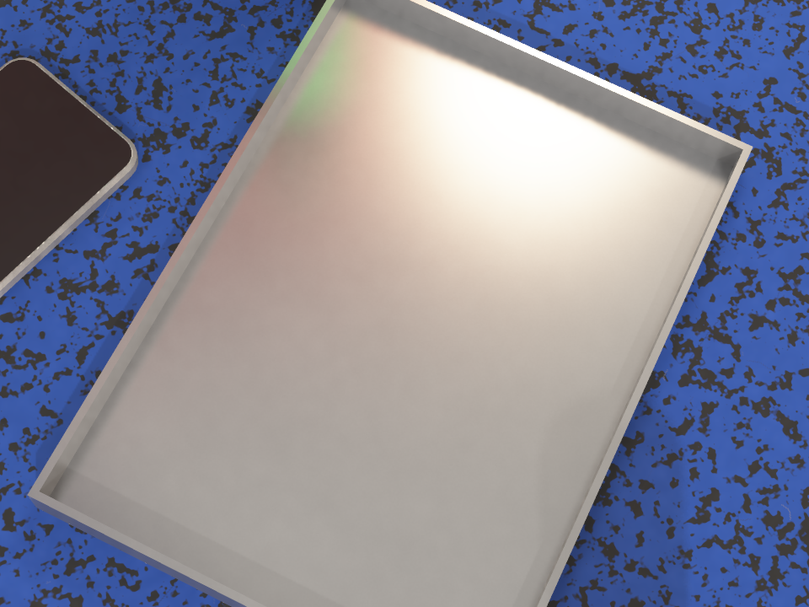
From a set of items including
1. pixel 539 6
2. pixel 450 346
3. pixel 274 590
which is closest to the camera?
pixel 274 590

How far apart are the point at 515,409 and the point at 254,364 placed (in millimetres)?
103

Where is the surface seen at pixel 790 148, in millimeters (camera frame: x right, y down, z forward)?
(165, -66, 631)

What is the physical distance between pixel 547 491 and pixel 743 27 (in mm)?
232

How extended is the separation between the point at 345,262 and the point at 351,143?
0.054 metres

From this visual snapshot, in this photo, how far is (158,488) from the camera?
1.833 ft

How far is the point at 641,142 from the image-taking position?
625mm

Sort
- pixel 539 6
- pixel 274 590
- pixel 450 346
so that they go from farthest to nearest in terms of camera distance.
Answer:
pixel 539 6 > pixel 450 346 > pixel 274 590

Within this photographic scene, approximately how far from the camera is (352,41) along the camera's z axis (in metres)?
0.635

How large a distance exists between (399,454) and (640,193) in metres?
0.152

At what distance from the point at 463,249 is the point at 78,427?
0.168 m

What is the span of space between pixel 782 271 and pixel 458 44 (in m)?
0.168

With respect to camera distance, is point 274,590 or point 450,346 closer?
point 274,590

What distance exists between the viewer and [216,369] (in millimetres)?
577

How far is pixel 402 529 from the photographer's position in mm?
558

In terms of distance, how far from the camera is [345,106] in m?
0.623

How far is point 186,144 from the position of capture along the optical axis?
61.6cm

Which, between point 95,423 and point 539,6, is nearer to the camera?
point 95,423

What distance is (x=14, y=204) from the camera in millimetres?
593

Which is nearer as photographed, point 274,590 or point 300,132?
point 274,590

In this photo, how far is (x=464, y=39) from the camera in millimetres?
633

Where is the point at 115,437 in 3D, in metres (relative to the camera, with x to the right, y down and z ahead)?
(-0.110, 0.051, 0.565)

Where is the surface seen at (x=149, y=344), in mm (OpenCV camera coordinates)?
(-100, 16, 580)
